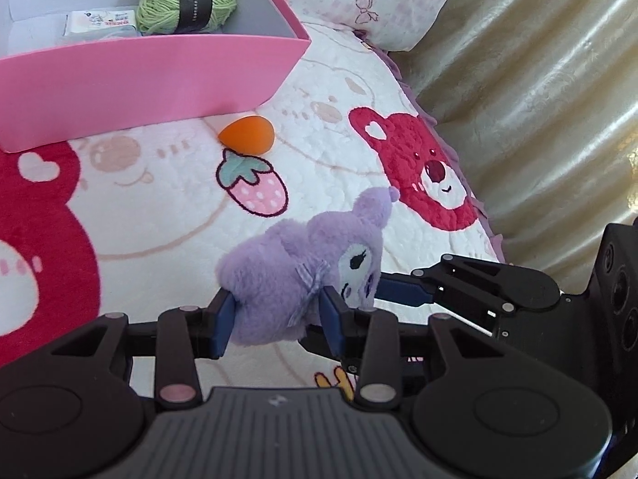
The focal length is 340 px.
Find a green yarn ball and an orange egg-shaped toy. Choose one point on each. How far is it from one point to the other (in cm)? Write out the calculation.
Green yarn ball: at (156, 15), depth ~ 31.4 cm
Orange egg-shaped toy: at (250, 135), depth ~ 31.7 cm
Gap in the image plane ~ 17.9 cm
Depth gap = 31.7 - 31.4 = 0.3 cm
Total distance = sqrt(gap in the image plane**2 + depth gap**2) = sqrt(17.9**2 + 0.3**2) = 17.9 cm
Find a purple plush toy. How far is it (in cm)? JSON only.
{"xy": [276, 274], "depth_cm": 14.6}
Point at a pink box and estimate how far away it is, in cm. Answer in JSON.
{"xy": [47, 90], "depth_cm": 19.3}
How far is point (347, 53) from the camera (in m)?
0.515
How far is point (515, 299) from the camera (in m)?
0.154
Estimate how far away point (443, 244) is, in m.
0.409
